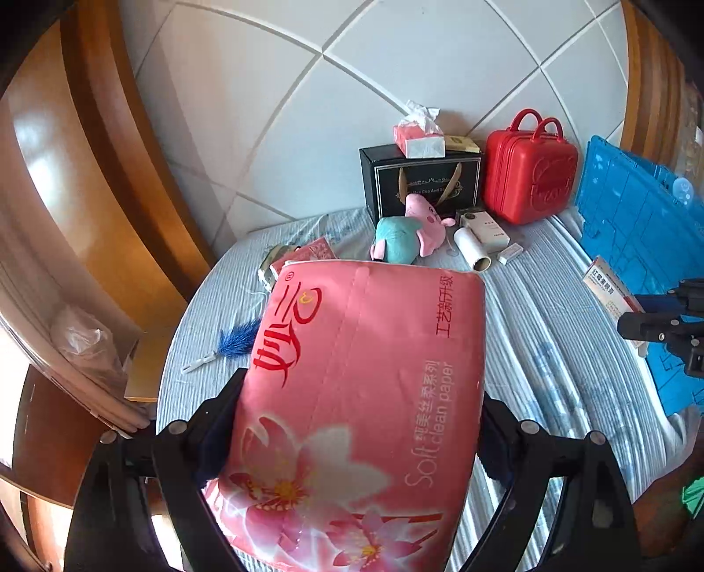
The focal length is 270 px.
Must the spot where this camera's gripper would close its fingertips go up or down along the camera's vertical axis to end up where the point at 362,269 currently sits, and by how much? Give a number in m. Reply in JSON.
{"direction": "up", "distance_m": 0.045}

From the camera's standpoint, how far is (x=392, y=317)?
0.090 metres

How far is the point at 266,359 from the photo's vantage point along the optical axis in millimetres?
89

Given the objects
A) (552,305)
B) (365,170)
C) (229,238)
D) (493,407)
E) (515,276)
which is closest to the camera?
(493,407)

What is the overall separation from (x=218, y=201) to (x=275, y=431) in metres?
0.661

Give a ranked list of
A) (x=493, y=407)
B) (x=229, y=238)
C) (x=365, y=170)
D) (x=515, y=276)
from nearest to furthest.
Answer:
(x=493, y=407) < (x=515, y=276) < (x=365, y=170) < (x=229, y=238)

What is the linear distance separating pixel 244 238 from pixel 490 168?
646 millimetres

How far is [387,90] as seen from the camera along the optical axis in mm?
460

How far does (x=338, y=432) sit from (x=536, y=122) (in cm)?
83.9

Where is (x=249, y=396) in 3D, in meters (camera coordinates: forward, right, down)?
(0.083, -0.034, 0.033)

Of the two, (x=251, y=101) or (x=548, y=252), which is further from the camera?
(x=548, y=252)

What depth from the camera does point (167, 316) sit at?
0.632 m

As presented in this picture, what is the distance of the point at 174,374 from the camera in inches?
16.76

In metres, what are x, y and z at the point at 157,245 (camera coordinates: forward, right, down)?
(0.514, -0.459, -0.124)

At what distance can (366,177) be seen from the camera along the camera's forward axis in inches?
21.26

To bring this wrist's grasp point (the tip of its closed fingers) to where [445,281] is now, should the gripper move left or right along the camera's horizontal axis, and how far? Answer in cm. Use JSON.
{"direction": "right", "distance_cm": 3.4}

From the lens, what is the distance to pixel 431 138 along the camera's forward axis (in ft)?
1.381

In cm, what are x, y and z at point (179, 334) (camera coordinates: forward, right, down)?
(48.9, -36.5, 7.9)

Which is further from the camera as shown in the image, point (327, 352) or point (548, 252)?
point (548, 252)

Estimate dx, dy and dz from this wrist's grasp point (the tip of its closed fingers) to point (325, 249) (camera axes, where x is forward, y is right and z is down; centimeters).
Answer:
(35.4, -4.6, -12.2)

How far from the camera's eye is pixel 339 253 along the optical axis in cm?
58.1

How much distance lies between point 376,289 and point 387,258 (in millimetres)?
383

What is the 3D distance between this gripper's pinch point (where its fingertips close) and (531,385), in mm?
362

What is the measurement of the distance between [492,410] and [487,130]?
0.731 meters

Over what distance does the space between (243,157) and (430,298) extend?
23.67 inches

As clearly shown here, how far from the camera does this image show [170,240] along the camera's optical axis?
523 mm

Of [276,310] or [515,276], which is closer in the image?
[276,310]
